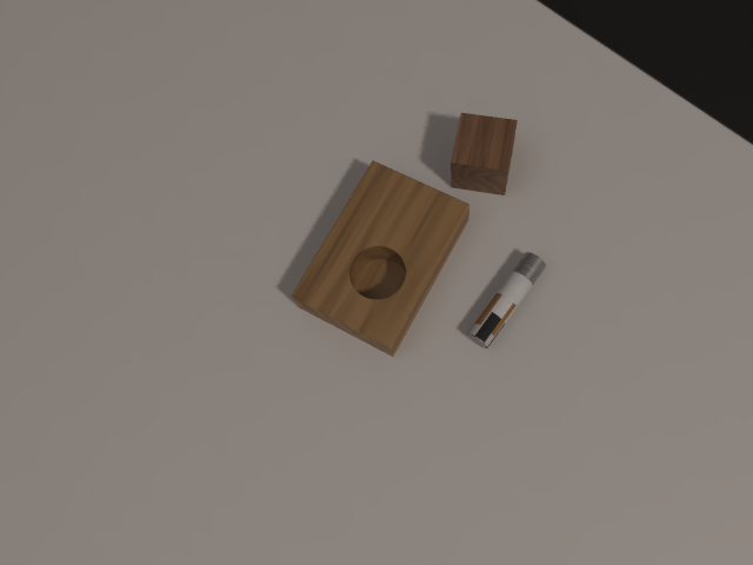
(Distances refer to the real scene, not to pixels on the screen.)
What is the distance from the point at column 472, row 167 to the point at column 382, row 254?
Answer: 0.053m.
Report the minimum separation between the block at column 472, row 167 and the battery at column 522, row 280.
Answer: 0.031m.
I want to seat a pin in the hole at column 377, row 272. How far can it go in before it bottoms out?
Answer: 0.016m.
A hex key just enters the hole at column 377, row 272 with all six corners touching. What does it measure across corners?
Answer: 0.024m.
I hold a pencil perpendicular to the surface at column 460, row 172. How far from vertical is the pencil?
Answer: 90°.
